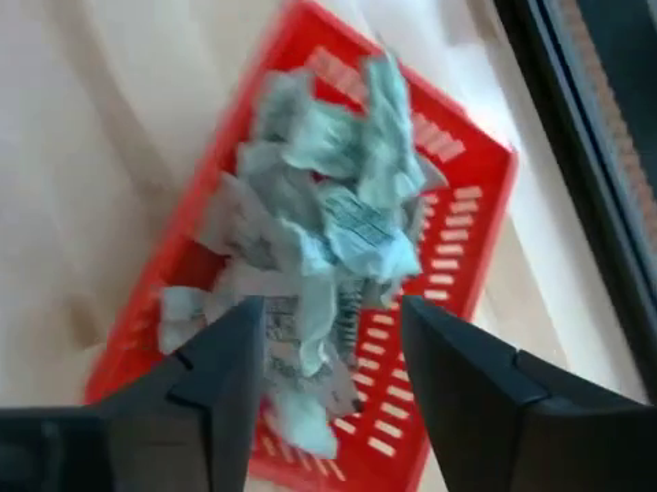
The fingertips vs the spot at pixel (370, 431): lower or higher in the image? In the image, the fingertips appear higher than the spot at pixel (370, 431).
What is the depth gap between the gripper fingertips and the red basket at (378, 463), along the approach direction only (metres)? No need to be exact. Still 0.03 m.
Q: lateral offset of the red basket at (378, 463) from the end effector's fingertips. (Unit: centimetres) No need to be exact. 2 cm right, roughly.
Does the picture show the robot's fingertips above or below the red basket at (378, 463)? In the picture, the robot's fingertips are above the red basket at (378, 463).
